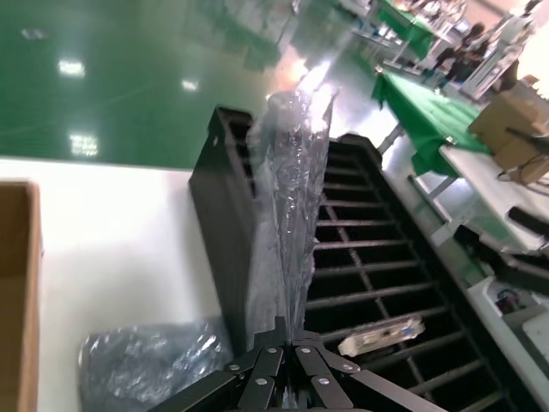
From where the picture was taken, the spot at pixel [389, 102] is about 171 centimetres away.
From where the picture was taken, the spot at pixel [146, 153] is about 165 centimetres away.
From where the picture was taken, the spot at pixel [359, 149] is about 64 centimetres away.
